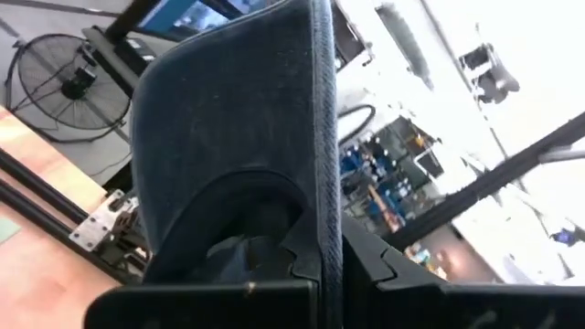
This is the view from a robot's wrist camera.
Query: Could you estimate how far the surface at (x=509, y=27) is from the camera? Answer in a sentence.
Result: Looking through the camera, the surface at (x=509, y=27) is about 284 centimeters away.
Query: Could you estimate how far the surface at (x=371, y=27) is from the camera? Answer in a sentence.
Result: Looking through the camera, the surface at (x=371, y=27) is about 470 centimeters away.
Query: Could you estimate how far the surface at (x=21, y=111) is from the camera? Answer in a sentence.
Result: Looking through the camera, the surface at (x=21, y=111) is about 165 centimeters away.
